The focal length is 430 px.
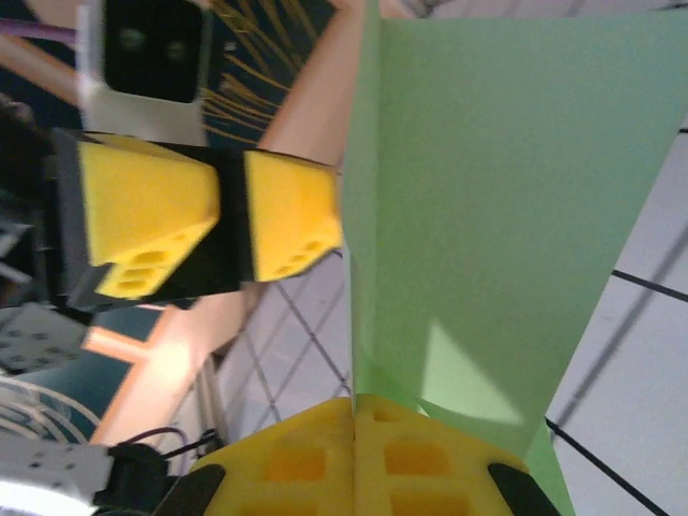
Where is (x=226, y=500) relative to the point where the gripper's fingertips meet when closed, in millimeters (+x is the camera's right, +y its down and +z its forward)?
(-18, -3, -37)

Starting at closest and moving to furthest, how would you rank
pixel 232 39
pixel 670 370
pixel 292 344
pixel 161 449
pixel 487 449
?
pixel 487 449 → pixel 670 370 → pixel 292 344 → pixel 232 39 → pixel 161 449

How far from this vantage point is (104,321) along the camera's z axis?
2.315 feet

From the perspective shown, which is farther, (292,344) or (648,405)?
(292,344)

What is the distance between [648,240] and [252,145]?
0.591 metres

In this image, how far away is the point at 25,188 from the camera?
0.201 metres

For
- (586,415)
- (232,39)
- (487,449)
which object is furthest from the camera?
(232,39)

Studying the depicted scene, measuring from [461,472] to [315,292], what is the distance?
1.667ft

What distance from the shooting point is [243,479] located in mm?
61

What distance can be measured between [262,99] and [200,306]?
0.375 m

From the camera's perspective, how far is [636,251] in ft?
0.846

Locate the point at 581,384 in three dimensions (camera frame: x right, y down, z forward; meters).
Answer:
(0.142, 0.073, 0.251)

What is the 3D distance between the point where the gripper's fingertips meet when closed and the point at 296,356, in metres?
0.454

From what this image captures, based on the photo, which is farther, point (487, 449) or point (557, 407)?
point (557, 407)

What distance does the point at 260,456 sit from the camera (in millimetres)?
68

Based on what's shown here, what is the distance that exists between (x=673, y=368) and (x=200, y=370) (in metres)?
0.739

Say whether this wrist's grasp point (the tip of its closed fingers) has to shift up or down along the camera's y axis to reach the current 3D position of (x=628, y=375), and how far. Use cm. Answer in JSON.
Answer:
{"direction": "down", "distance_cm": 2.8}

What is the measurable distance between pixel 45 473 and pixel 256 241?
38.4 centimetres

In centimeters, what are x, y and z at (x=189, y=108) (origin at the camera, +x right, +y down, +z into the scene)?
(-6.8, -6.8, 18.6)

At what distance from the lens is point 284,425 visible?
7.6cm

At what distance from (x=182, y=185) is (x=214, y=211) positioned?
0.42 inches

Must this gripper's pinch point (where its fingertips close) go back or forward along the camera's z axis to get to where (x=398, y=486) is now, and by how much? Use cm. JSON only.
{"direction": "back", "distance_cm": 3.4}

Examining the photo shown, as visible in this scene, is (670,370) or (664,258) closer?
(670,370)

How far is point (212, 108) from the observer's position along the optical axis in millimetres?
666

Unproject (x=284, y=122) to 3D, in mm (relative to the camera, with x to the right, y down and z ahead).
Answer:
(-99, -236, 711)

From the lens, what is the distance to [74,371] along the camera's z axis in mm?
712

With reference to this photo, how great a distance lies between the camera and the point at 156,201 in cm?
11.3
